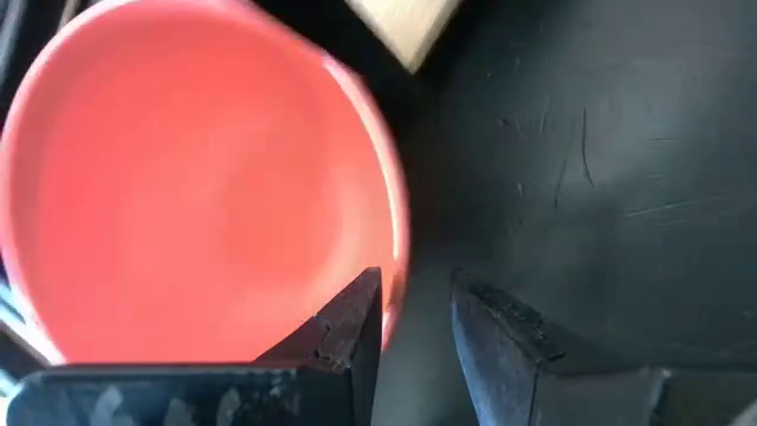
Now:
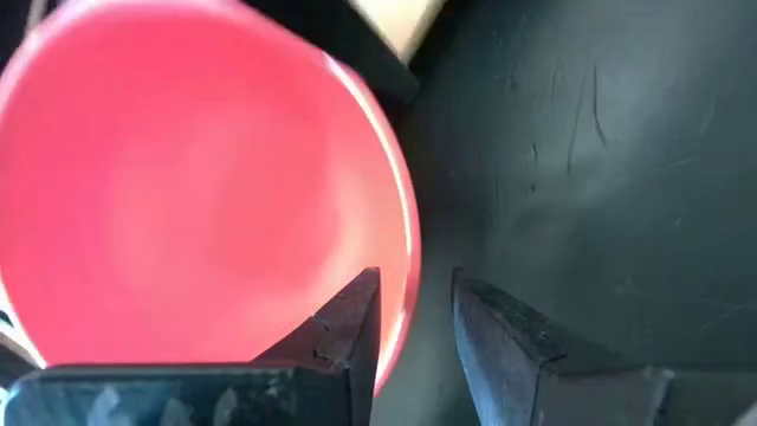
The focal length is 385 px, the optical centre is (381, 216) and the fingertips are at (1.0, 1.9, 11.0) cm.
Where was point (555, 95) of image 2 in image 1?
[545, 136]
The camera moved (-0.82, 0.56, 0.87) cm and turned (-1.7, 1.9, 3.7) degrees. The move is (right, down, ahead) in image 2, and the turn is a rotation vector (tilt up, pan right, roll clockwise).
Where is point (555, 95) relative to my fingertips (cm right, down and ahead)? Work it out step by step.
In image 1: (545, 136)
Lens distortion: small
Corrected for the turn = (545, 136) rotated by (1.7, -1.9, -3.7) degrees = (525, 115)
Parallax in x = 525 - 555 = -30 px
Pixels from centre = 525 - 381 = 144 px
Depth = (focal length * move right - pixels from centre * move ahead) / parallax = (385 * (-0.82) - 144 * 0.87) / (-30) = (-315.7 - 125.28) / (-30) = -440.98 / (-30) = 14.7 cm
Right of the camera = (x - centre x) * depth / focal length = (555 - 381) * 14.7 / 385 = 6.6 cm
Down from the camera = (y - centre y) * depth / focal length = (95 - 216) * 14.7 / 385 = -4.6 cm
From the fingertips = (right, down, depth) - fingertips = (6.6, -4.6, 14.7) - (1.0, 1.9, 11.0) = (5.6, -6.5, 3.7) cm
Between the fingers? no
